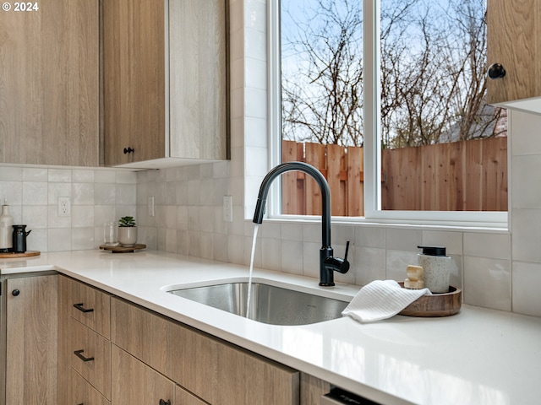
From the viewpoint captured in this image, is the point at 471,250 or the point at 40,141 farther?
the point at 40,141

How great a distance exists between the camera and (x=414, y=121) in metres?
1.60

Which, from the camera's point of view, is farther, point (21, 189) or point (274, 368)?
point (21, 189)

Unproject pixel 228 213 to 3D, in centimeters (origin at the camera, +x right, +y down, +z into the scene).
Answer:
(-20, 5, 222)

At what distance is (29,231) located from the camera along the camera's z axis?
255 cm

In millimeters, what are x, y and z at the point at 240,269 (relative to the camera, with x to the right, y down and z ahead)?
(-130, 291, 1981)

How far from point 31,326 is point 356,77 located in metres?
1.79

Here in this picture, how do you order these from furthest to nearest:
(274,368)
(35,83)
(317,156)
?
(35,83) → (317,156) → (274,368)

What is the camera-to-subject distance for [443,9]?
152 centimetres

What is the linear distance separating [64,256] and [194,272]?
987mm

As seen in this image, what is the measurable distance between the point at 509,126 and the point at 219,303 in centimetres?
113

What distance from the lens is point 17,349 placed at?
6.75 feet

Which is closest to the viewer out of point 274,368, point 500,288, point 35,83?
point 274,368

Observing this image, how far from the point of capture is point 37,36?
240cm

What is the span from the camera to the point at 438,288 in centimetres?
121

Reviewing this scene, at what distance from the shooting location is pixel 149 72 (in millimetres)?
2164

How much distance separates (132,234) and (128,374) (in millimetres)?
1308

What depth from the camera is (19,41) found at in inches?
92.4

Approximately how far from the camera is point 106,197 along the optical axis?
2.93 meters

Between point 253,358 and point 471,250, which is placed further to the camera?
point 471,250

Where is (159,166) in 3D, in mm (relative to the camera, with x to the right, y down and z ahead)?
(-640, -207, 2635)

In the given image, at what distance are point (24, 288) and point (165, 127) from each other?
0.95 meters

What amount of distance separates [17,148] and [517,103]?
2299 mm
